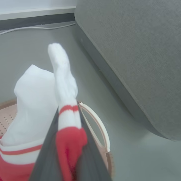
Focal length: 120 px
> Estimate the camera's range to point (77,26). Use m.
0.445 m.
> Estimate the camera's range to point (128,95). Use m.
0.388 m.
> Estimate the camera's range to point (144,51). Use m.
0.313 m.
